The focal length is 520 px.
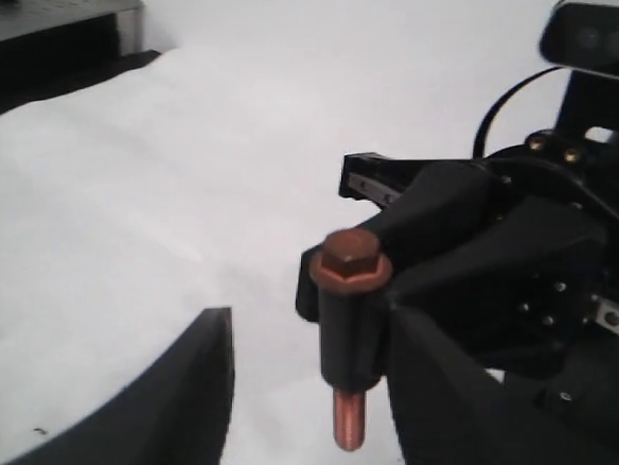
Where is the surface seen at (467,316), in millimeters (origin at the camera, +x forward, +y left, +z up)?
(152, -45, -24)

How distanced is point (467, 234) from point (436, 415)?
0.10m

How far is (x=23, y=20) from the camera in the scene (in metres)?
0.64

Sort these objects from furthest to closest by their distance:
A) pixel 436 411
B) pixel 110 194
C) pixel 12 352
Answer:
1. pixel 110 194
2. pixel 12 352
3. pixel 436 411

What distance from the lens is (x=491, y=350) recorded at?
16.1cm

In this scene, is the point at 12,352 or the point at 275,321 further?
the point at 275,321

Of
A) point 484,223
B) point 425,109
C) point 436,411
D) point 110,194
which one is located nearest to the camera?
point 436,411

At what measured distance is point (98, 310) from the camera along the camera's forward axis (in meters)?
0.43

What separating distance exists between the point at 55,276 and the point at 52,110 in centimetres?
25.9

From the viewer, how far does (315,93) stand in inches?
29.58

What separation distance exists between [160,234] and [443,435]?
0.46m

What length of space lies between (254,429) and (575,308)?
0.962ft

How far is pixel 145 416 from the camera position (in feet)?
0.25

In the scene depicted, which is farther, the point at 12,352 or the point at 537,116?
the point at 537,116

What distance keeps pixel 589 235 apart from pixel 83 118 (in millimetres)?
594

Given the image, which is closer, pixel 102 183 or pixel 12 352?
pixel 12 352

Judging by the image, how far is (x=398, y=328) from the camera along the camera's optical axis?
0.352ft

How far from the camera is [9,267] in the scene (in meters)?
0.43

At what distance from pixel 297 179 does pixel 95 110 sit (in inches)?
10.14

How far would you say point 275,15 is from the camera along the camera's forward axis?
0.71 metres

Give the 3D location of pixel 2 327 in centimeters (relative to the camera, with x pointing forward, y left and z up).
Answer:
(39.5, 22.8, -7.0)

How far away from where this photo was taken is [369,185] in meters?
0.23

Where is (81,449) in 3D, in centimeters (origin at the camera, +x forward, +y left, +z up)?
(6.7, 2.8, -2.7)
